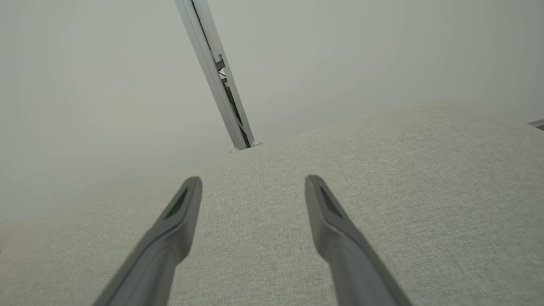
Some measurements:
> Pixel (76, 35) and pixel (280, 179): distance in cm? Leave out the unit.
52.6
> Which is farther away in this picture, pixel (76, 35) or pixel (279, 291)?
pixel (76, 35)
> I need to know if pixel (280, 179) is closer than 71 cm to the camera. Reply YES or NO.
YES.
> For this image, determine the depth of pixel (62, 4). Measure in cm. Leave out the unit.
44.3
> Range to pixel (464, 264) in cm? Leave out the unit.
19.1
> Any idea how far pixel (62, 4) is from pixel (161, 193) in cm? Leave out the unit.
44.8
